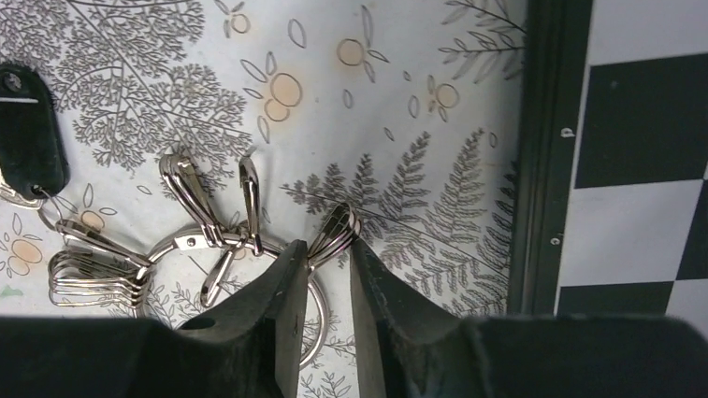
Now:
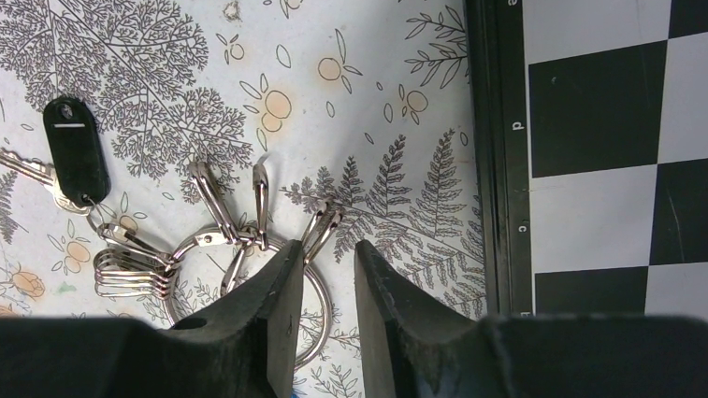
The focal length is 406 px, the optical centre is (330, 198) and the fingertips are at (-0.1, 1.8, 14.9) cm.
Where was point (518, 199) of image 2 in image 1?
[555, 210]
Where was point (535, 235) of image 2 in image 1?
[567, 248]
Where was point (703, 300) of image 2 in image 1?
out of view
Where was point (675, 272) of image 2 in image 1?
[699, 287]
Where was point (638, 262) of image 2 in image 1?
[665, 276]
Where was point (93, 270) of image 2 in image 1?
[48, 273]
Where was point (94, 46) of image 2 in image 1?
[52, 2]
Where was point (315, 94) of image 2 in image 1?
[332, 81]
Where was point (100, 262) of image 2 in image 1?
[56, 264]
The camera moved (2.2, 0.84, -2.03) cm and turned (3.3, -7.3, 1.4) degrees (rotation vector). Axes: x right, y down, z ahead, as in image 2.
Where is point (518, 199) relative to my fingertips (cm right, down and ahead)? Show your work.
Match in image 1: (555, 210)
Lens distortion: small
Corrected for the turn = (555, 210) rotated by (-3.3, 7.3, -1.4) degrees = (630, 229)
Shift in x = 630 - 518 = 112 px
Pixels from centre = 630 - 330 = 300 px
Depth = (focal length × move right - pixels from centre × move ahead) / shift = (406 × 2.2 - 300 × (-2.03)) / 112 = (893.2 - (-609)) / 112 = 1502.2 / 112 = 13.4 cm
Right of the camera = (x - centre x) × depth / focal length = (518 - 330) × 13.4 / 406 = 6.2 cm
Down from the camera = (y - centre y) × depth / focal length = (199 - 198) × 13.4 / 406 = 0.0 cm
Offset = (right, down, depth) - fingertips = (6.2, 0.0, 13.4) - (-0.1, 1.8, 14.9) = (6.3, -1.8, -1.5) cm
Would the fingertips close on that exact spot? no
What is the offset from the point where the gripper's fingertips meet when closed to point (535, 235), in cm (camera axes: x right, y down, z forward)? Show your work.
Match in image 1: (567, 248)
Lens distortion: small
Corrected for the turn = (567, 248) rotated by (-3.3, 7.3, -1.4) degrees = (647, 271)
Shift in x = 647 - 535 = 112 px
Pixels from centre = 647 - 330 = 317 px
Depth = (focal length × move right - pixels from centre × move ahead) / shift = (406 × 2.2 - 317 × (-2.03)) / 112 = (893.2 - (-643.51)) / 112 = 1536.71 / 112 = 13.7 cm
Right of the camera = (x - centre x) × depth / focal length = (535 - 330) × 13.7 / 406 = 6.9 cm
Down from the camera = (y - centre y) × depth / focal length = (235 - 198) × 13.7 / 406 = 1.2 cm
Offset = (right, down, depth) - fingertips = (6.9, 1.2, 13.7) - (-0.1, 1.8, 14.9) = (7.0, -0.6, -1.2) cm
Would the fingertips close on that exact spot? no
